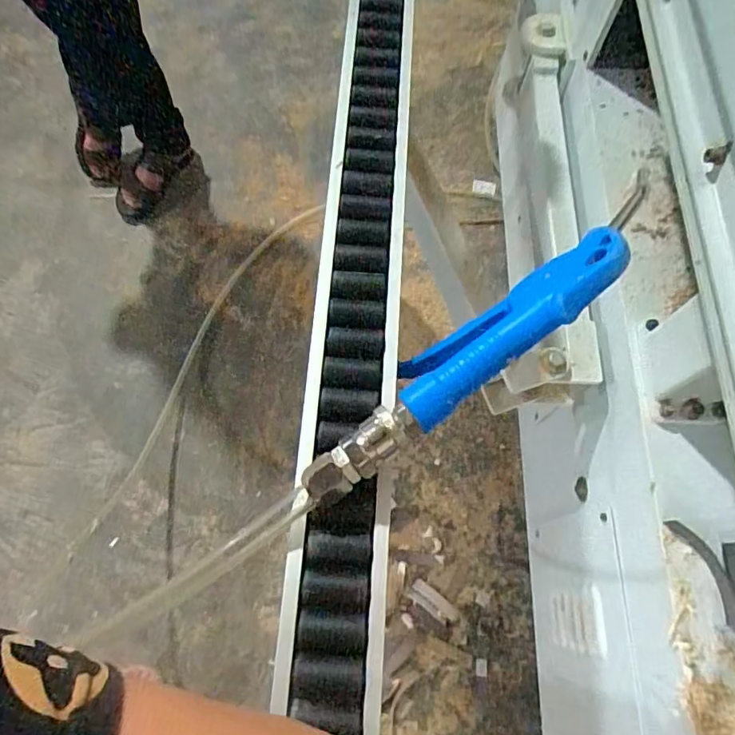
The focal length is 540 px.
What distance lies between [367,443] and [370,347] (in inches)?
2.55

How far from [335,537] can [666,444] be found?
0.490 m

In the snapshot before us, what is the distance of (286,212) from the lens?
166.1 centimetres

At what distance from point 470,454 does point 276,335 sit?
567 mm

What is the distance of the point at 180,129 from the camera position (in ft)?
4.623

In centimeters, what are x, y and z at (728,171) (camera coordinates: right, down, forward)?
(33.4, -18.2, 49.9)

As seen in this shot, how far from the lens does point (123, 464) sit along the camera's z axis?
123.4 centimetres

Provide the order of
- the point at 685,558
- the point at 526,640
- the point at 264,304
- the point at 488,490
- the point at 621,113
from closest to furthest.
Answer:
1. the point at 685,558
2. the point at 621,113
3. the point at 526,640
4. the point at 488,490
5. the point at 264,304

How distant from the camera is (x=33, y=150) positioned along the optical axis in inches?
59.83

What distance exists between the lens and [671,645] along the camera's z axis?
530 mm

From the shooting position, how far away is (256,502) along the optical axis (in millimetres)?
1183

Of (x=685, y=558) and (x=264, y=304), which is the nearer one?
(x=685, y=558)

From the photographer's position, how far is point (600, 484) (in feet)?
2.389

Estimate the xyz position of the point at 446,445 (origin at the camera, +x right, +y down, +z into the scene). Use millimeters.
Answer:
(181, 177, 1228)

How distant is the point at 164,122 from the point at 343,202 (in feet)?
4.250

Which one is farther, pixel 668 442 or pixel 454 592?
pixel 454 592

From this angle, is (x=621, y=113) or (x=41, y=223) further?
(x=41, y=223)

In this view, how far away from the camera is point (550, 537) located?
871 millimetres

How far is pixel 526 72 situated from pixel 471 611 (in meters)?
1.142

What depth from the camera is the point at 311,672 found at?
0.238 metres

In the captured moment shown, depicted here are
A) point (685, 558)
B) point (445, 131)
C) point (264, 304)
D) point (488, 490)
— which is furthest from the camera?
point (445, 131)

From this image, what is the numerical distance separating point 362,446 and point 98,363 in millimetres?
1316

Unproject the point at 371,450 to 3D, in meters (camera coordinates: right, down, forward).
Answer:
(0.002, 0.038, 0.246)
